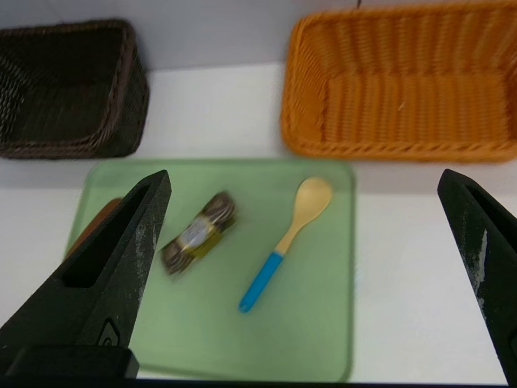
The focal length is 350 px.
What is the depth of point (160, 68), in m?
0.569
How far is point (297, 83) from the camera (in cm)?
40.7
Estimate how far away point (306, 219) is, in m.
0.424
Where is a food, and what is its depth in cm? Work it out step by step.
Position in the image: (200, 232)
Edge pixels: (165, 270), (234, 201)
Span in pixels = √((234 − 165)² + (270 − 201)²) = 98 px
Actual span ≈ 11.4 cm
Distance from the camera = focal length × actual span ÷ span in pixels = 350 × 11.4 ÷ 98 = 40.7 cm
